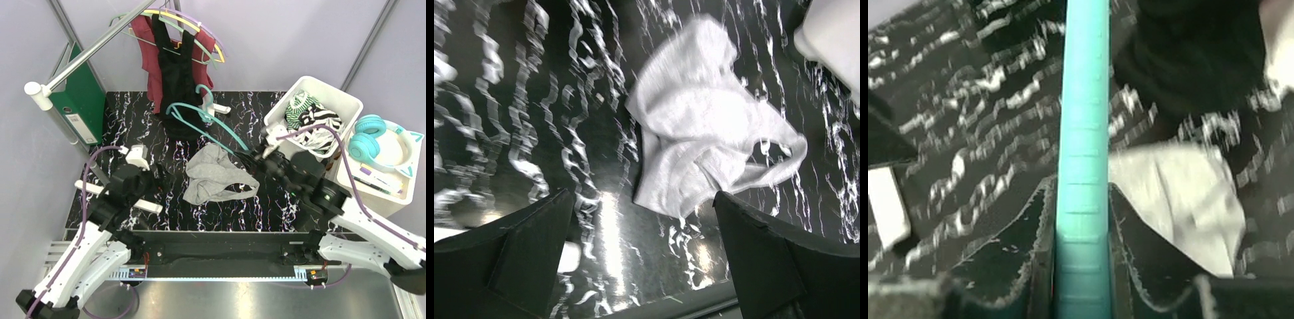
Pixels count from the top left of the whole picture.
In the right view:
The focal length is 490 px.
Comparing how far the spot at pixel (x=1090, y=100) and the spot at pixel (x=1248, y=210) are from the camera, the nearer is the spot at pixel (x=1090, y=100).
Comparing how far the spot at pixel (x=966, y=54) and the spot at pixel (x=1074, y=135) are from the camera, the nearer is the spot at pixel (x=1074, y=135).
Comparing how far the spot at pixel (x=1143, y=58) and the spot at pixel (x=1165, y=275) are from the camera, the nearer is the spot at pixel (x=1165, y=275).
